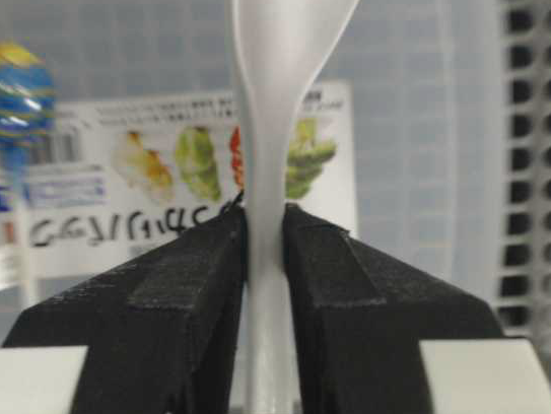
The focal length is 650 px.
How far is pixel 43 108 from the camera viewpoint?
0.176 meters

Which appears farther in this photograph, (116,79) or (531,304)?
(531,304)

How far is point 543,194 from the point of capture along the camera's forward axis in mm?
286

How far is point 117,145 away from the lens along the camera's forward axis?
0.196m

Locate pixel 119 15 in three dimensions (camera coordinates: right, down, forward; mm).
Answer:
(-46, -56, 189)

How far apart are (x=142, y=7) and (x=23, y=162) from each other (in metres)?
0.057

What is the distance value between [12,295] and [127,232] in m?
0.042

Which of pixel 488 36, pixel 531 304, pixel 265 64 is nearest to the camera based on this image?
pixel 265 64

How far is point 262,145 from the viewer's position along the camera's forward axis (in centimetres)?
16.4

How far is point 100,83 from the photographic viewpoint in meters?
0.193

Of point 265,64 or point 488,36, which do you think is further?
point 488,36

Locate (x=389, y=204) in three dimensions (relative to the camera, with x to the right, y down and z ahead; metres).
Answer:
(0.036, -0.001, 0.205)

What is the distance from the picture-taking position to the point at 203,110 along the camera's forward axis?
195 mm

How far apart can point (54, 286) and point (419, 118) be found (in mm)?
127

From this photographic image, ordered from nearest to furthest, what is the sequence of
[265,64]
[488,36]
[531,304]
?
[265,64], [488,36], [531,304]

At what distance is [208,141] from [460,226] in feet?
0.278

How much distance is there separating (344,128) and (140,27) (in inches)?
2.68

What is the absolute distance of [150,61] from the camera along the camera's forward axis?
19.2 centimetres

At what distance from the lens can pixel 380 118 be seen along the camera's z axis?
199mm

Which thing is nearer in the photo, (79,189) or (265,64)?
(265,64)

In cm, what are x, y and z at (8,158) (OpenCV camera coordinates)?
(-7.6, -1.4, 18.3)

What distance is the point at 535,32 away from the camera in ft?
0.887
